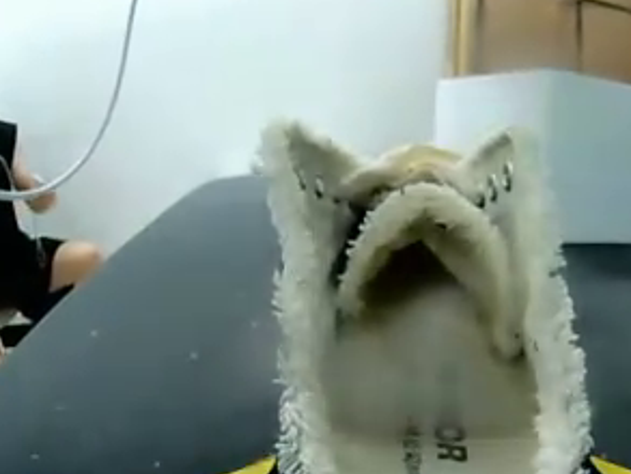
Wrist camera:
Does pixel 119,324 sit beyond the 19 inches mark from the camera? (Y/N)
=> N
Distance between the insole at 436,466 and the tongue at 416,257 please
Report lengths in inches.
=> 2.6
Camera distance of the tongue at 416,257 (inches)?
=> 5.6
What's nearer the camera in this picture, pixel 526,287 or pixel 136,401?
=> pixel 526,287
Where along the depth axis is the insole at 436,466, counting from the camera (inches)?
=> 3.9
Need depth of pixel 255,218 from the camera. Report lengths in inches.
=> 17.8
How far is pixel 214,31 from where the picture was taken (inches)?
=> 56.8
